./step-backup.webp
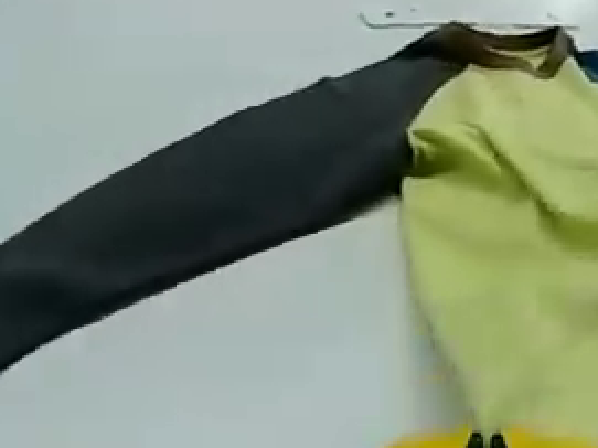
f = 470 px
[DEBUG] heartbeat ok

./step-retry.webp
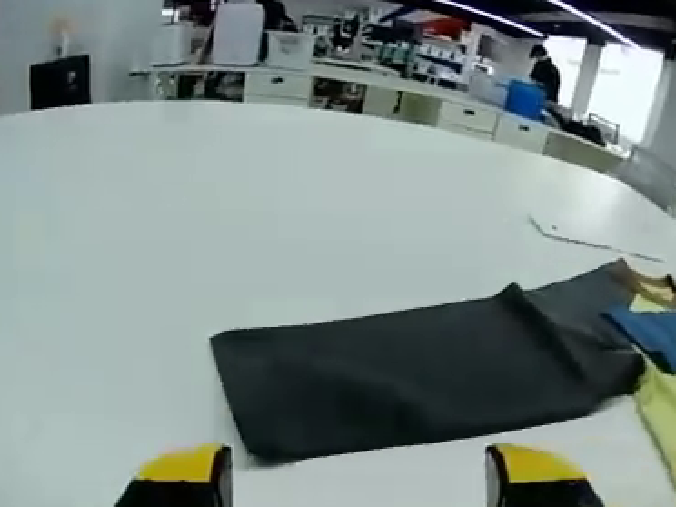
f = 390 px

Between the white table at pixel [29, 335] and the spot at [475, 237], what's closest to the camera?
the white table at pixel [29, 335]
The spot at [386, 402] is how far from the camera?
192 millimetres
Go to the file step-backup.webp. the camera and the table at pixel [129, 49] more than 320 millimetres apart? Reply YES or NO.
YES
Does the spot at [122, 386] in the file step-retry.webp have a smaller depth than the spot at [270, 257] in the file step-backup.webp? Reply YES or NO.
YES
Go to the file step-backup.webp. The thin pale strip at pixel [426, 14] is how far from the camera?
484 millimetres
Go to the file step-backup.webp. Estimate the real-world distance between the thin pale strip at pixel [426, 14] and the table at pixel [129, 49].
336 millimetres
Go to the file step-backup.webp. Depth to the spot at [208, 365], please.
204 millimetres
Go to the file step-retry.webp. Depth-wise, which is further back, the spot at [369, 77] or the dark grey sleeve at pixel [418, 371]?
the spot at [369, 77]
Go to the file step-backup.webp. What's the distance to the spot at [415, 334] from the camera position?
204 millimetres
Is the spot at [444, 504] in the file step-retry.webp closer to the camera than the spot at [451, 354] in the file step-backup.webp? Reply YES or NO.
YES
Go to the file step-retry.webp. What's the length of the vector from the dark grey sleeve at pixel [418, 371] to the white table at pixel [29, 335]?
255 millimetres
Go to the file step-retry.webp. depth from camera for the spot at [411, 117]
2691 millimetres
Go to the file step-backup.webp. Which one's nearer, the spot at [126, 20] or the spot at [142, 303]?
the spot at [142, 303]
